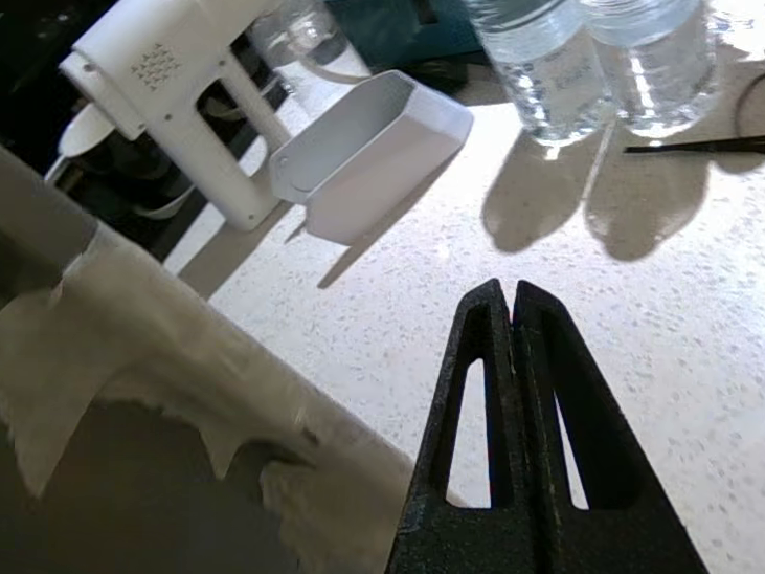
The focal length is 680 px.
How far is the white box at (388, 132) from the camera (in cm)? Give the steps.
True size ≈ 14.4 cm
Opposite edges: (304, 208), (435, 91)
Apparent size = √((435 − 304)² + (208 − 91)²) = 176 px
Depth = focal length × true size ÷ apparent size = 680 × 14.4 ÷ 176 = 55.6 cm
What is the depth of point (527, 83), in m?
0.462
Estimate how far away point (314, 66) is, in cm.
69.3
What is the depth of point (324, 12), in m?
0.677
